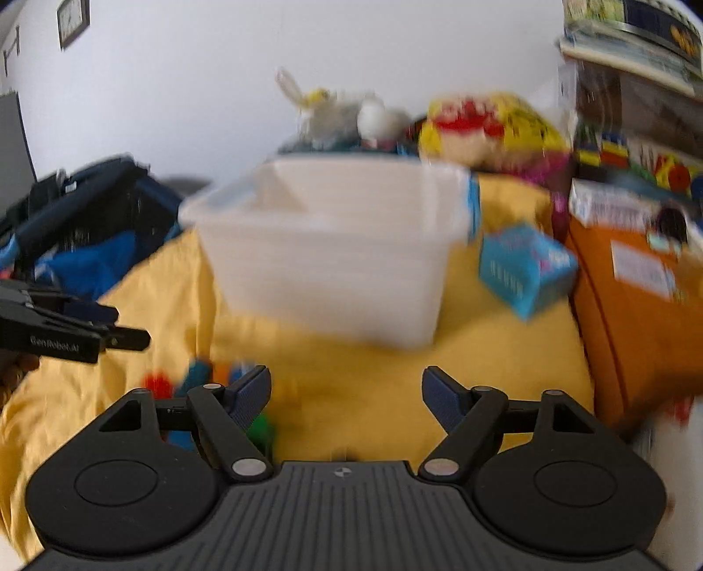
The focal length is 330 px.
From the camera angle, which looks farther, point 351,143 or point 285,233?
point 351,143

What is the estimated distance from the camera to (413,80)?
613 mm

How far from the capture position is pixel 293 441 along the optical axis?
243mm

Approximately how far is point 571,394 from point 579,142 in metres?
0.371

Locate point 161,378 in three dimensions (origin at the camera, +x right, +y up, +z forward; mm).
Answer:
(-181, -83, 275)

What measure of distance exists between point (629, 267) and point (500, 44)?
560mm

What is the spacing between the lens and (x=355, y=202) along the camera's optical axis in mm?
403

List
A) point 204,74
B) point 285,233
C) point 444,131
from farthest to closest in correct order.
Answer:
point 204,74 > point 444,131 > point 285,233

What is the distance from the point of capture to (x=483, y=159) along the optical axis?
44.4 centimetres

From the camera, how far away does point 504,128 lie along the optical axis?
40.5 centimetres

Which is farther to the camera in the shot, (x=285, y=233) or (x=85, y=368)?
(x=85, y=368)

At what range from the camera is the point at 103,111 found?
2.930 feet

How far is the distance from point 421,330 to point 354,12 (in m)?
0.719

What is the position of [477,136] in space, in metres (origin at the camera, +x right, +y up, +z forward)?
(0.193, 0.235, 0.423)

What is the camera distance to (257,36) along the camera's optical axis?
2.067 feet

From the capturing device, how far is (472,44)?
51.1cm

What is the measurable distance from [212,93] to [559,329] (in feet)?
3.297

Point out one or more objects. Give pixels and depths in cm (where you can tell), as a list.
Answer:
- light blue carton [525, 268]: 31.8 cm
- orange box [632, 316]
